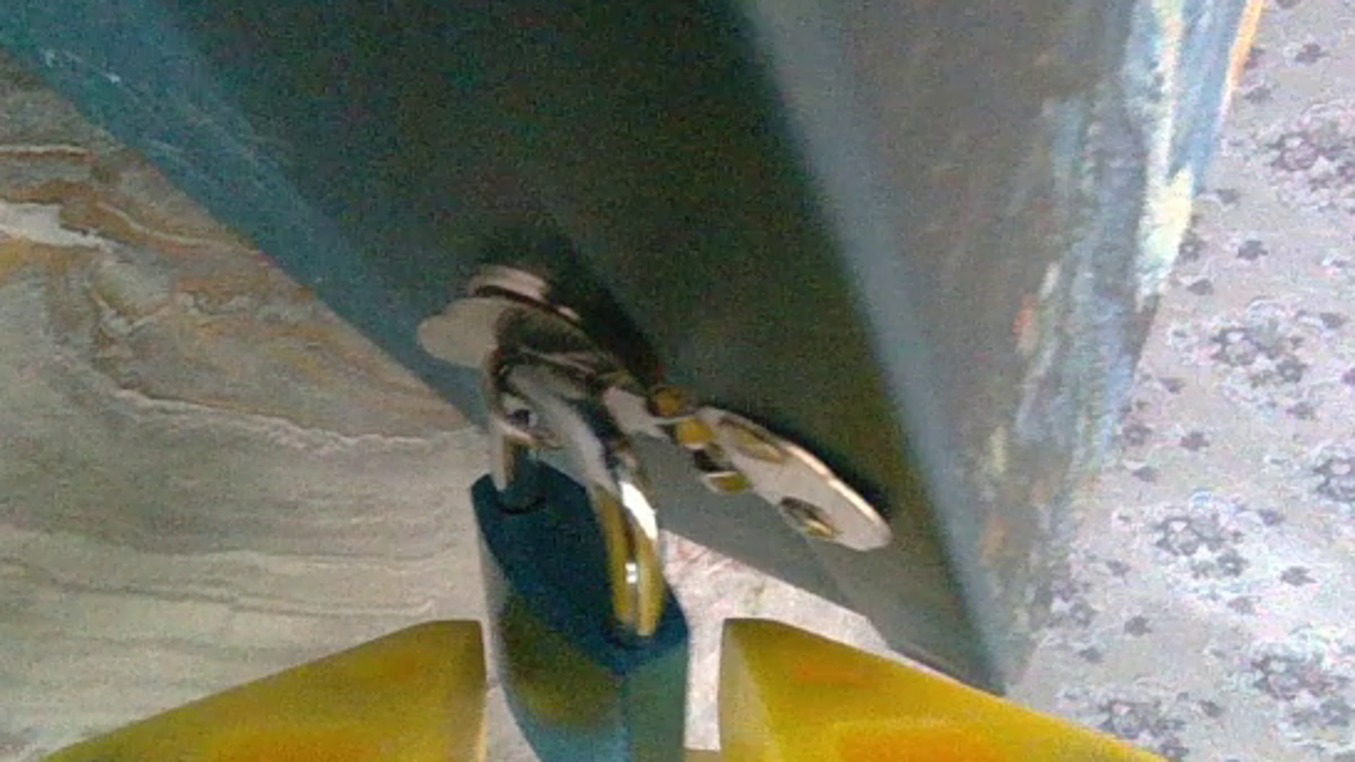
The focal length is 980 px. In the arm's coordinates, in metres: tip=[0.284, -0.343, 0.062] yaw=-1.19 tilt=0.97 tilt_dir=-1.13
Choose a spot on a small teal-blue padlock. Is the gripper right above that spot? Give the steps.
Small teal-blue padlock: pixel (572, 641)
Spot straight below the gripper: (561, 653)
Error right in the image ≈ -0.005 m
Error up in the image ≈ 0.007 m
Image right, in the arm's axes = (cos(yaw), sin(yaw)) = (cos(-1.19), sin(-1.19)) = (0.372, -0.928)
Image up, in the arm's axes = (-sin(yaw), cos(yaw)) = (0.928, 0.372)
Move = error right × image right + error up × image up = -0.005 × (0.372, -0.928) + 0.007 × (0.928, 0.372) = (0.005, 0.007) m
Goal = tip + move = (0.284, -0.343) + (0.005, 0.007) = (0.289, -0.336) m
Length of the move = √(0.005² + 0.007²) = 0.009 m
Lined up (within 0.02 m)? 0.009 < 0.02, so yes
